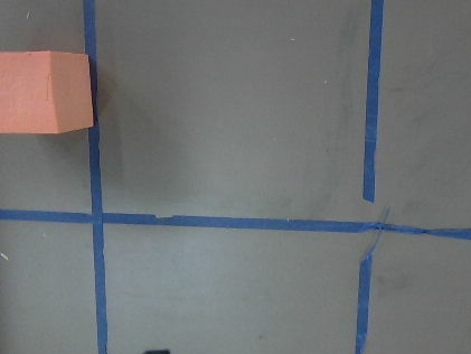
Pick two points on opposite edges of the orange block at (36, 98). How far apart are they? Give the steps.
Real size ~ 6.1 cm
Edge pixels: (36, 52), (36, 132)
Apparent size = 132 - 52 = 80 px
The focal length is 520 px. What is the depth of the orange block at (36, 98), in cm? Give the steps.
Depth = focal length * real size / apparent size = 520 * 6.1 / 80 = 39.6 cm
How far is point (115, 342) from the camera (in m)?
0.491
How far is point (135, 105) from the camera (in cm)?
45.0
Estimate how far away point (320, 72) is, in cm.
43.0
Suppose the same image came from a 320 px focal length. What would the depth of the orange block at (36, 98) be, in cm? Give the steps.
Depth = focal length * real size / apparent size = 320 * 6.1 / 80 = 24.4 cm
